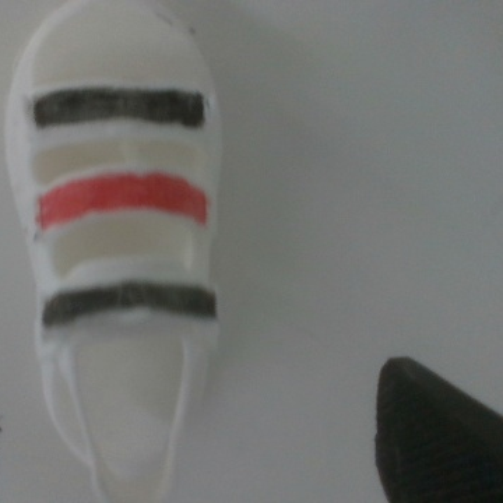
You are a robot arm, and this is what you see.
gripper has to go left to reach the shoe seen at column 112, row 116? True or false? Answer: True
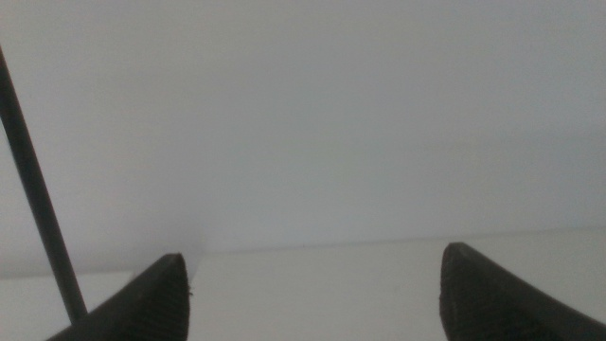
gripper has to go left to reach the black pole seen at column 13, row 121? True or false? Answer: True
